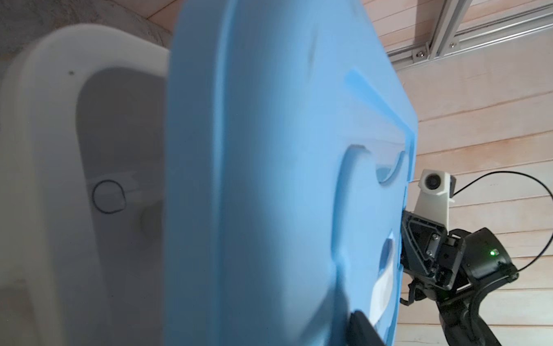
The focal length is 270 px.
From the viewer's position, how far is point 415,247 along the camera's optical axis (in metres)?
0.33

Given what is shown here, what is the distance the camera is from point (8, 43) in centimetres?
21.7

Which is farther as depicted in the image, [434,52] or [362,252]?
[434,52]

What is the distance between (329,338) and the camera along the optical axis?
0.262 ft

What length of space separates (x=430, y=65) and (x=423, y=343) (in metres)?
0.62

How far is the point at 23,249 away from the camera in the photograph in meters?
0.07

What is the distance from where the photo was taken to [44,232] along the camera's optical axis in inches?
2.83

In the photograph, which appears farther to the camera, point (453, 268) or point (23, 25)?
point (453, 268)

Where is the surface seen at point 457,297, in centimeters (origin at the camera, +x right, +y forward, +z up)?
(25.4, 37.4, -16.2)

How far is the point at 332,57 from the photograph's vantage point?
0.06 m

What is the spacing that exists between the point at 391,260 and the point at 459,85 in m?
0.58

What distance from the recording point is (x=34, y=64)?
0.07 metres

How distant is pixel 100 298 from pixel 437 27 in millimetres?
563

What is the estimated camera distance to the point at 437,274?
33.3 centimetres

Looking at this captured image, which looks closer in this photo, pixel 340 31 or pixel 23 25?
pixel 340 31

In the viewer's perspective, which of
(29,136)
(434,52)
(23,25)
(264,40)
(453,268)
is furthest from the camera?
(434,52)

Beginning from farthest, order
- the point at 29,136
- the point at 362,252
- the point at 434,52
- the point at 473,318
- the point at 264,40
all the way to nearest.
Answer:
the point at 434,52, the point at 473,318, the point at 362,252, the point at 29,136, the point at 264,40

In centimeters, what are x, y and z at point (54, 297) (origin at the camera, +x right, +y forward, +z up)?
(-5.6, 7.2, -2.9)

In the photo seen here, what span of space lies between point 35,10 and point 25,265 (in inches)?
10.20

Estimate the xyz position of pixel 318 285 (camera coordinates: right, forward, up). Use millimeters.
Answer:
(11, 72, -28)

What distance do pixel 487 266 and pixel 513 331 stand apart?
1.279 feet

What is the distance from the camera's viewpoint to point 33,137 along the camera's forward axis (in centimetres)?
7.3
